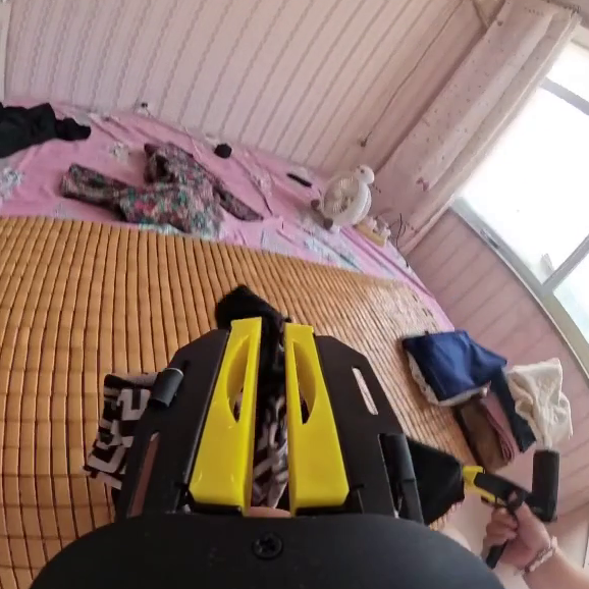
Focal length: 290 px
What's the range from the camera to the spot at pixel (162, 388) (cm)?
7.8

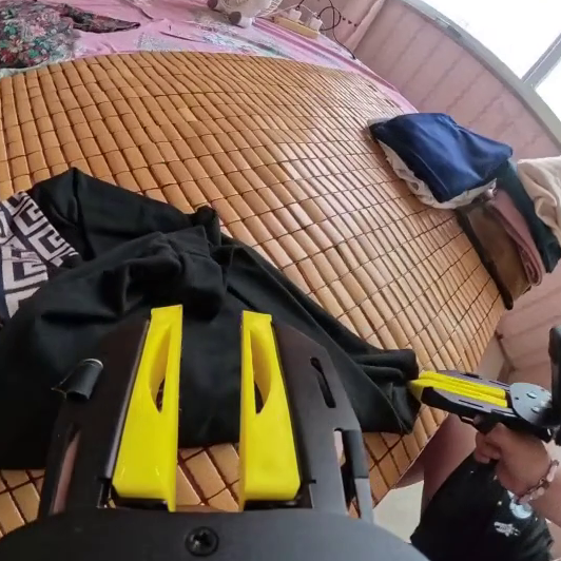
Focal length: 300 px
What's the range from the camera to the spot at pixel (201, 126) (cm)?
40.0

